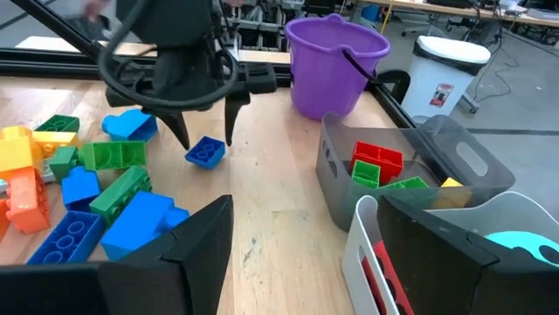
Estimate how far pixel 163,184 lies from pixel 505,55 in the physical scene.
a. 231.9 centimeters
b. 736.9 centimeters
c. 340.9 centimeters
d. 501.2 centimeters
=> d.
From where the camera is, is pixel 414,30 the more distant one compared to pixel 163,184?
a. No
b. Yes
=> b.
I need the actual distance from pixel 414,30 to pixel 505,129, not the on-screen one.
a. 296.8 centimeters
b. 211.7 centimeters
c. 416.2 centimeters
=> b.
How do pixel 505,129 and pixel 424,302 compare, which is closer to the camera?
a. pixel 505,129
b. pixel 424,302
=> b.
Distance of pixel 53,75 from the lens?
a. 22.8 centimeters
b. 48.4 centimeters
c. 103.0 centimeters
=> b.
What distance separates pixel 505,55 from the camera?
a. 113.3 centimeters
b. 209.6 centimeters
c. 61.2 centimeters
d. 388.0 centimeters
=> d.
